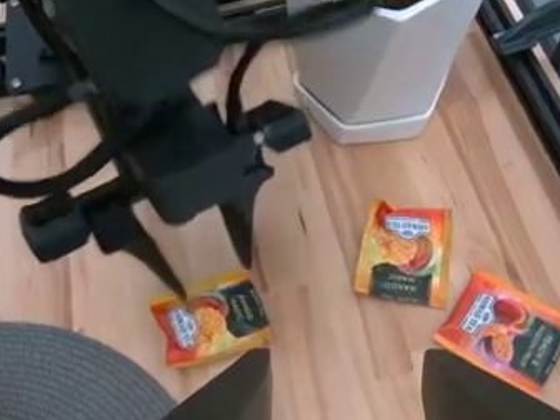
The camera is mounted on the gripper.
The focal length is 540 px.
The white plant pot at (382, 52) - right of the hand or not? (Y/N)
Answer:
Y.
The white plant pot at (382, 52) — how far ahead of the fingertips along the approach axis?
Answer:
Roughly 11.0 in.
